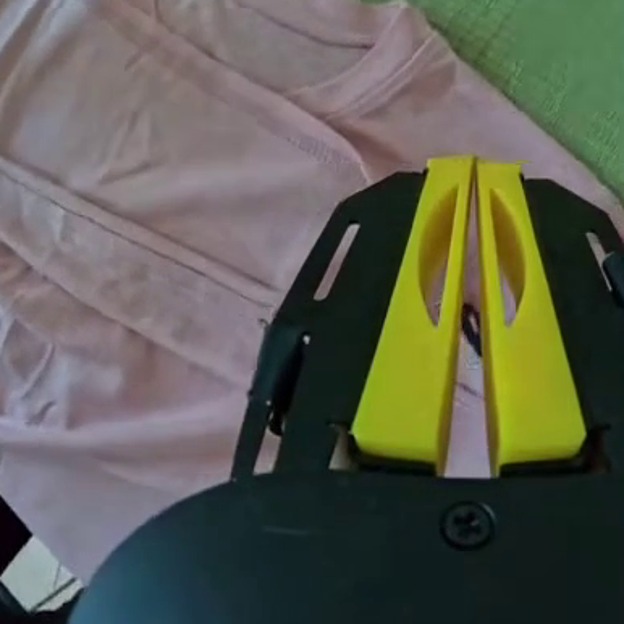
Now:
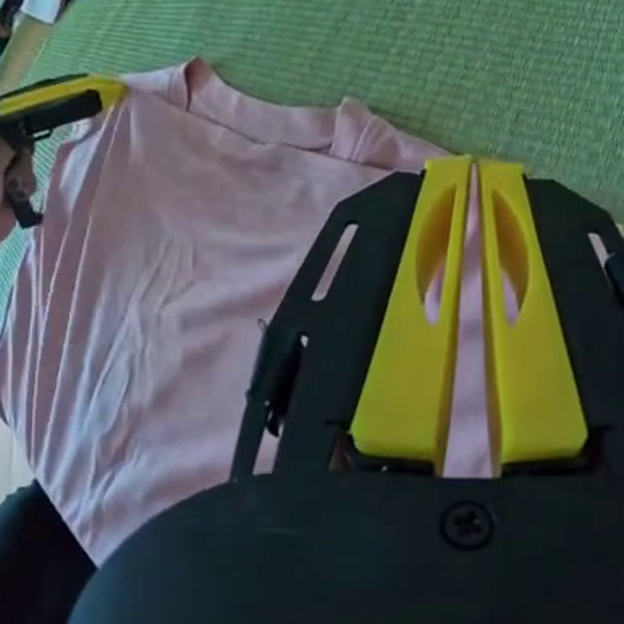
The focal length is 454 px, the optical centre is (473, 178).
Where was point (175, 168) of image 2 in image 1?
[141, 18]
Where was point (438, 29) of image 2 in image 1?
out of view
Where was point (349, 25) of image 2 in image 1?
out of view
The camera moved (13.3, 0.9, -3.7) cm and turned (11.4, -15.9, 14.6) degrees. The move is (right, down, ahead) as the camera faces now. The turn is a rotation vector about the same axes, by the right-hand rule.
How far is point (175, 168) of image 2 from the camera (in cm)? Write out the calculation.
In image 1: (141, 18)
Lens distortion: too large to triangulate
Depth ≈ 47.8 cm
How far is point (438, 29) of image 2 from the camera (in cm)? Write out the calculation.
In image 1: out of view, so can't triangulate
Depth ≈ 43.1 cm
